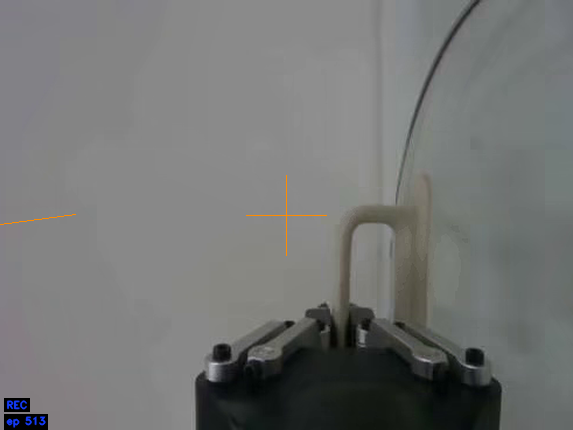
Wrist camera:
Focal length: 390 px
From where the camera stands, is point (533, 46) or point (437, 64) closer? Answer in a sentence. Point (533, 46) is in front.
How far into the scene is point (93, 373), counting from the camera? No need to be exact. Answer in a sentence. It's about 581 mm away.
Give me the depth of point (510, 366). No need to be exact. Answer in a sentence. Its depth is about 233 mm.
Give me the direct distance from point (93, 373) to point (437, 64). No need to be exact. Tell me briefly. Approximately 603 mm.
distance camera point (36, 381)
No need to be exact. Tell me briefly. Roughly 583 mm from the viewpoint.
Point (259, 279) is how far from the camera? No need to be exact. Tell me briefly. About 563 mm from the camera.
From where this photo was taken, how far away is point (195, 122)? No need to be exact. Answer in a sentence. I'd estimate 546 mm.
